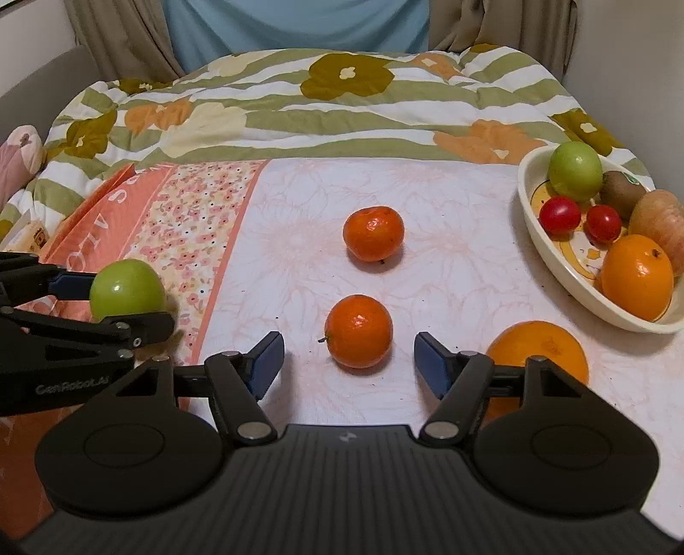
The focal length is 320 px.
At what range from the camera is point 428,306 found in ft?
0.61

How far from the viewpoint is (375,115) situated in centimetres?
66.7

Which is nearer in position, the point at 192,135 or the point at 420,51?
the point at 192,135

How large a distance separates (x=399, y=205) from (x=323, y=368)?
0.450 feet

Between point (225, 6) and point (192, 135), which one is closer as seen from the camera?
point (192, 135)

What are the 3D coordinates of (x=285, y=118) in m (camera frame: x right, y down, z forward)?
(-0.140, -0.340, 0.675)

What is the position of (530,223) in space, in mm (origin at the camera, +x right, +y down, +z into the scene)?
(121, -28, 185)

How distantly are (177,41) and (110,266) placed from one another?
1511 mm

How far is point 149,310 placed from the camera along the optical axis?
6.38 inches

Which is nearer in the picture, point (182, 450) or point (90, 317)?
point (182, 450)

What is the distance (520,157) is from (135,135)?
989mm

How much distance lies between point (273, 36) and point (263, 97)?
2.116 ft

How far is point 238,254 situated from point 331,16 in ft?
4.38

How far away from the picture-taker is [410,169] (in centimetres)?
27.0

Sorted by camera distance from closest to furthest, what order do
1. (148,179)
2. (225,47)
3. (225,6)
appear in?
(148,179)
(225,6)
(225,47)

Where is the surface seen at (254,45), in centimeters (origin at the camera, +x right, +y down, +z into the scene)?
(-40.8, -98.2, 113.2)

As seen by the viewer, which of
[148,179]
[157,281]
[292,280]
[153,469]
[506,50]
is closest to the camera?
[153,469]

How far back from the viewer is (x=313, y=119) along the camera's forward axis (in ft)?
2.20

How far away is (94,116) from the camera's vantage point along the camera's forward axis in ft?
2.50

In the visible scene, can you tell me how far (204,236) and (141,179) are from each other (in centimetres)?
14.1

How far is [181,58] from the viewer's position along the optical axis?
111.4 cm

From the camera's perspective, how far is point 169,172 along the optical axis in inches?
11.66

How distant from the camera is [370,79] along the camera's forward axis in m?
0.73
